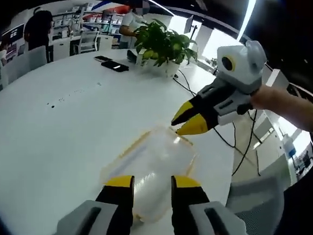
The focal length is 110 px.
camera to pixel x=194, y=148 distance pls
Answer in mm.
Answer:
Somewhere near 320 millimeters.
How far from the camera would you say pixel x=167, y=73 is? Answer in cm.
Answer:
62.8 centimeters from the camera.
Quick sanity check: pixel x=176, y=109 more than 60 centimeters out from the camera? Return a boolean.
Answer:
False
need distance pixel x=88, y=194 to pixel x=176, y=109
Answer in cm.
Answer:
Best guess: 39.8 centimeters.
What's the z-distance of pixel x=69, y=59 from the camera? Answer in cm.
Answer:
Roughly 54.3 centimeters from the viewpoint.
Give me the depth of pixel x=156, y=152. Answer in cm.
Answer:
Roughly 27.0 centimeters from the viewpoint.
